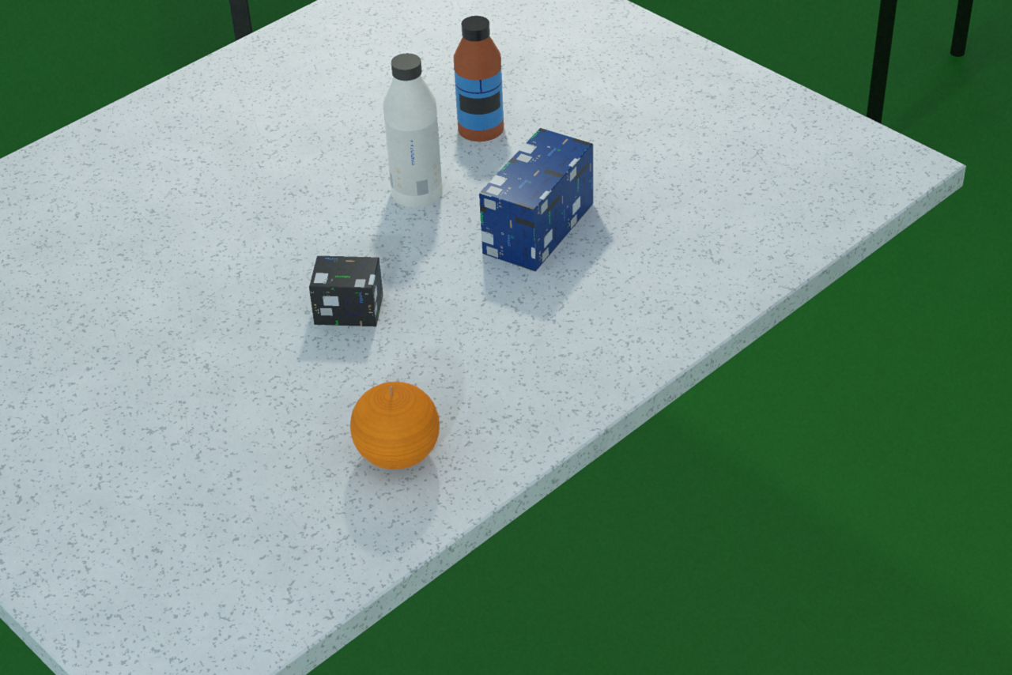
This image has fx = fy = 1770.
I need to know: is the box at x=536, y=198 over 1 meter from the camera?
Yes

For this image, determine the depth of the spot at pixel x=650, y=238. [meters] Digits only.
1.78

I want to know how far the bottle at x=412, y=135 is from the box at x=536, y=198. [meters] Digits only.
0.15

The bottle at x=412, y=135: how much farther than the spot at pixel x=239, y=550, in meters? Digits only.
0.28

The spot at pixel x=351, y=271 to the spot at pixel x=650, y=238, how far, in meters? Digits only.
0.31

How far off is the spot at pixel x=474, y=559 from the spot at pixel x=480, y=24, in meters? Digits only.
0.94

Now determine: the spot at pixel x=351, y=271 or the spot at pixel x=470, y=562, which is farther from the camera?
spot at pixel x=470, y=562

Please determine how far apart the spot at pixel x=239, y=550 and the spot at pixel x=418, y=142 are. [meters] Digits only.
0.49

